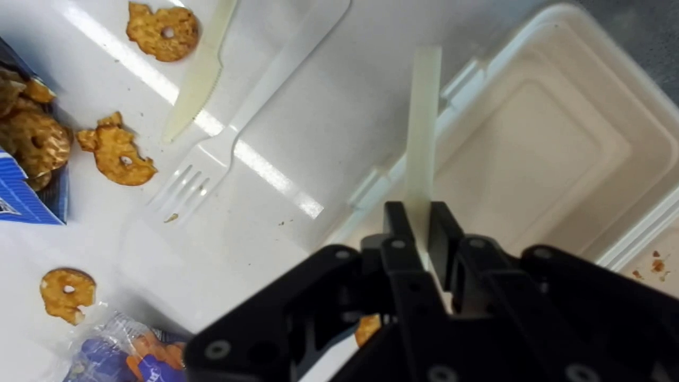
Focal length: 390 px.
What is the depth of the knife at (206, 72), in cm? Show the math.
Actual size ≈ 1.9 cm
Edges: (189, 66), (219, 78)
Apparent size = √((219 − 189)² + (78 − 66)²) = 32 px
Depth = focal length × actual size ÷ apparent size = 390 × 1.9 ÷ 32 = 23.2 cm
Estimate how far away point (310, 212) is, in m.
0.269
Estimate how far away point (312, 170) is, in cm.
26.2
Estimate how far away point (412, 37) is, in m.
0.243
